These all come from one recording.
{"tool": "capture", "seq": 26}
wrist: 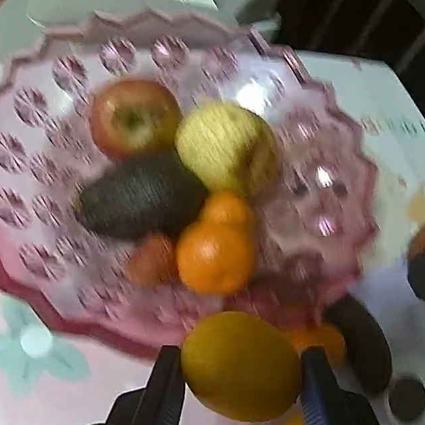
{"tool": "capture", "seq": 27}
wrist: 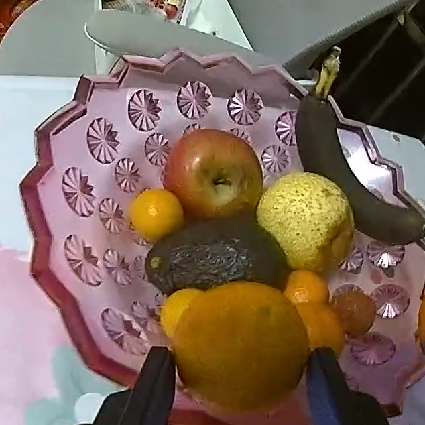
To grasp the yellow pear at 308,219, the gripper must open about 53 mm.
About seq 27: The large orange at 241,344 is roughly 37 mm across.
